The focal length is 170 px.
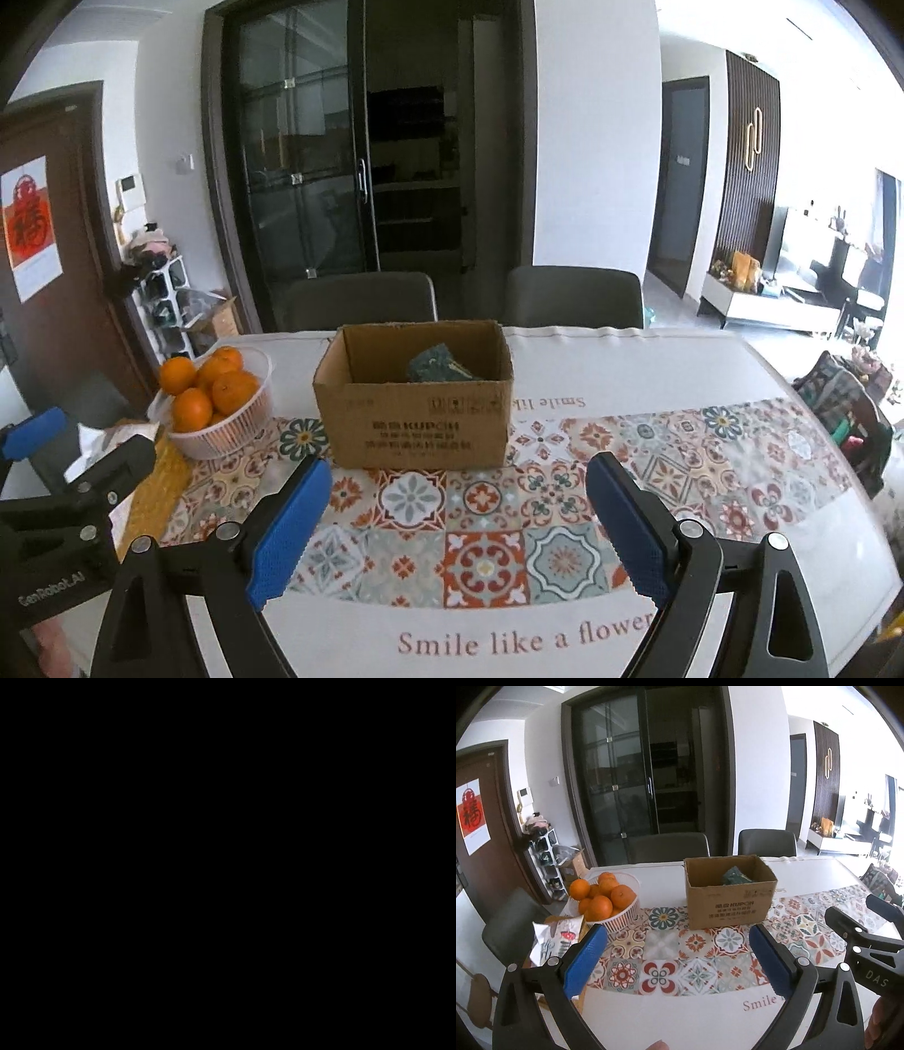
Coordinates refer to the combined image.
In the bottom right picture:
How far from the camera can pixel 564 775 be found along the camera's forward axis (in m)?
1.187

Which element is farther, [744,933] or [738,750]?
[738,750]

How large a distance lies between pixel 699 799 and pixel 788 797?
916 millimetres

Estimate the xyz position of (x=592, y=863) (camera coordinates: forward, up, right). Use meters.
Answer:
(1.758, 0.136, -0.953)

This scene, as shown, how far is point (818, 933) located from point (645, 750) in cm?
169.4

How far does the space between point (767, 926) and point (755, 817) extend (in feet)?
4.336

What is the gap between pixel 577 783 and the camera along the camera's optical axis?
1323 millimetres

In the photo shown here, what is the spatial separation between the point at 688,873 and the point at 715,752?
1453 mm

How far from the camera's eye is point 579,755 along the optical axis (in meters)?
1.167

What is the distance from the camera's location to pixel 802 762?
1.971 m

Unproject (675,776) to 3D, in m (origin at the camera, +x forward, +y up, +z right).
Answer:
(1.602, 1.054, -0.022)

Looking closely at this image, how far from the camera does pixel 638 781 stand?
1.382 metres

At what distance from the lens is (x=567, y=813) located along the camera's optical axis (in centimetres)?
140.7

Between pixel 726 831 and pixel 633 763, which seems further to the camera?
pixel 726 831

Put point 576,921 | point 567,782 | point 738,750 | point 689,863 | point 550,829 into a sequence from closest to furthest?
point 576,921, point 689,863, point 738,750, point 567,782, point 550,829

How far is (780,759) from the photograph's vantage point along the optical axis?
43.49 inches

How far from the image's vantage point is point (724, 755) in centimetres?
129.6
